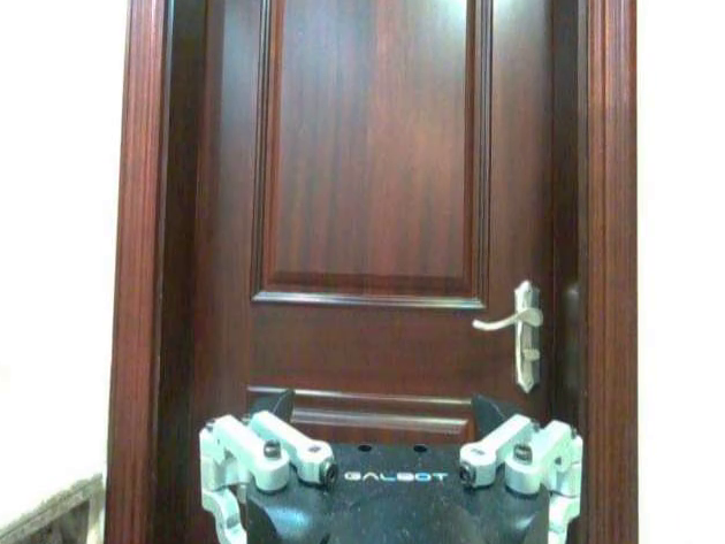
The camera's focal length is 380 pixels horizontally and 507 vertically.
Distance of pixel x=684, y=132 relative to pixel x=289, y=274 (meters)? No need to be exact. Reply in plain English.
The distance of pixel x=289, y=274 from pixel x=684, y=132 is about 0.66m.

Which one is farther, camera-wise: pixel x=544, y=27 or pixel x=46, y=461? Reply in plain English.
Measured from the camera, the farther of pixel x=544, y=27 and pixel x=46, y=461 is pixel x=544, y=27.

Give me the depth of pixel x=453, y=329. Measure in meters. No need to be exact. Reply in plain English.
From the lens, pixel x=453, y=329 is about 0.68m away.

Pixel x=289, y=274 is how far from the camera (meters)? No need to be exact. Reply in plain English.
The camera depth at pixel x=289, y=274 is 0.71m.

